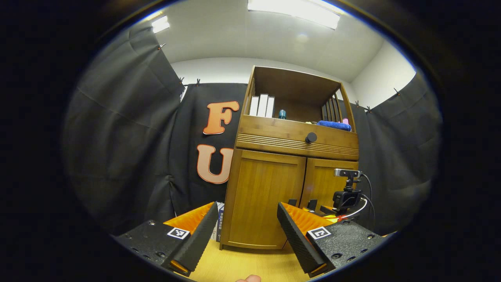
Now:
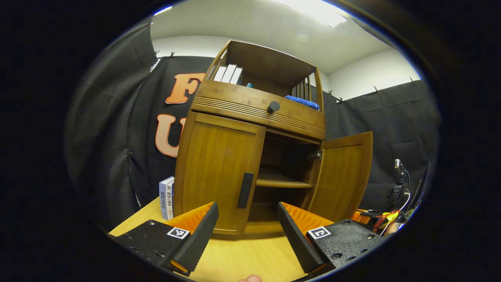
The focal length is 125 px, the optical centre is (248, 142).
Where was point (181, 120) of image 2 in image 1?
[222, 150]
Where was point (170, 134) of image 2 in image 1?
[212, 163]
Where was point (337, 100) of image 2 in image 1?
[365, 109]
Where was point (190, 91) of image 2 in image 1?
[226, 121]
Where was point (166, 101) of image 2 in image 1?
[204, 131]
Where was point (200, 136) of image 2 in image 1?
[247, 170]
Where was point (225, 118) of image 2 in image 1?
[268, 153]
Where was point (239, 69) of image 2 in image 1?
[272, 99]
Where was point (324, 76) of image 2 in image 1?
[347, 85]
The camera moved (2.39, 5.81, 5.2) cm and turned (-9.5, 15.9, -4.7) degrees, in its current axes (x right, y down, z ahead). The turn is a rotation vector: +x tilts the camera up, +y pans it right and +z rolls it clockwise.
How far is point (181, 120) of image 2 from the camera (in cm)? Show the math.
In image 1: (222, 150)
Lens distortion: too large to triangulate
Estimated depth ≈ 73.2 cm
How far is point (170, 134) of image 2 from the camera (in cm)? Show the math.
In image 1: (212, 163)
Lens distortion: too large to triangulate
Estimated depth ≈ 73.0 cm
